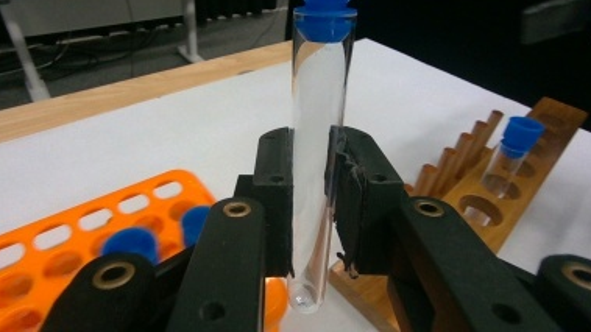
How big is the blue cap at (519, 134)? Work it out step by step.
Real span ≈ 2.0 cm
Endpoints: (510, 148), (531, 119)
Apparent span = √((531 - 510)² + (148 - 119)²) = 36 px
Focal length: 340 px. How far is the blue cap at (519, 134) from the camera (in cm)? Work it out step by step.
Distance from the camera = focal length × real span / apparent span = 340 × 2.0 / 36 = 18.9 cm
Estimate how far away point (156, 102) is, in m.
0.39
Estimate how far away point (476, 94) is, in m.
0.49
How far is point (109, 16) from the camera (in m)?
1.53
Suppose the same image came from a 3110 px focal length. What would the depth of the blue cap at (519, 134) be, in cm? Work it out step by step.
Distance from the camera = focal length × real span / apparent span = 3110 × 2.0 / 36 = 172.8 cm
